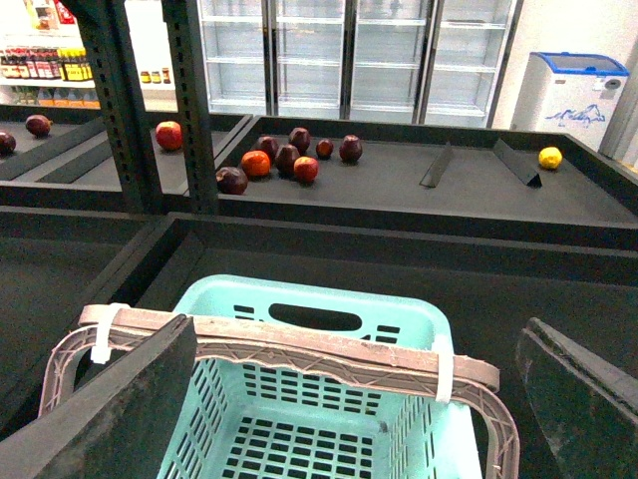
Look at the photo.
Taking 0.3 meters as the threshold, is the spot at pixel x=409, y=317 beyond it from the camera? True or false?
true
Depth of the spot at pixel x=544, y=401 from the viewer?
0.089 meters, roughly.
So which is further, the spot at pixel x=572, y=361 or the spot at pixel x=233, y=157?
It's the spot at pixel x=233, y=157.
Find the distance between the spot at pixel x=199, y=154 and the spot at pixel x=275, y=263.
Around 0.262 meters.
